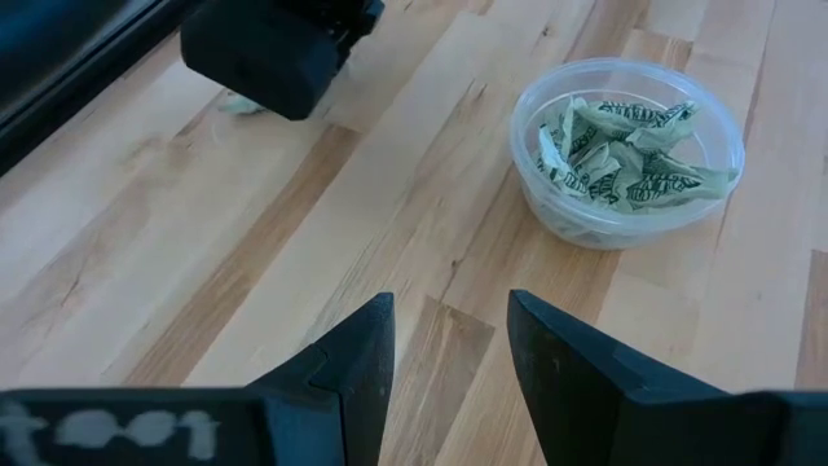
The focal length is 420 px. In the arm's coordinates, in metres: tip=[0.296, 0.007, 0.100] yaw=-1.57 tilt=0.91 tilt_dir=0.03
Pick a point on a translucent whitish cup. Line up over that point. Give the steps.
Translucent whitish cup: pixel (602, 78)
Going straight down, the gripper lands at: (448, 396)
Error right in the picture ≈ 0.090 m
Error up in the picture ≈ 0.154 m
Picture right, in the arm's axes = (cos(yaw), sin(yaw)) = (cos(-1.57), sin(-1.57)) = (0.001, -1.000)
Picture up, in the arm's axes = (-sin(yaw), cos(yaw)) = (1.000, 0.001)
Move = error right * picture right + error up * picture up = 0.090 * (0.001, -1.000) + 0.154 * (1.000, 0.001) = (0.154, -0.090) m
Target = tip + move = (0.296, 0.007) + (0.154, -0.090) = (0.450, -0.083) m
Distance to move = sqrt(0.154^2 + (-0.090)^2) = 0.178 m
Lined up before the move (within 0.02 m)? 0.178 >= 0.02, so no
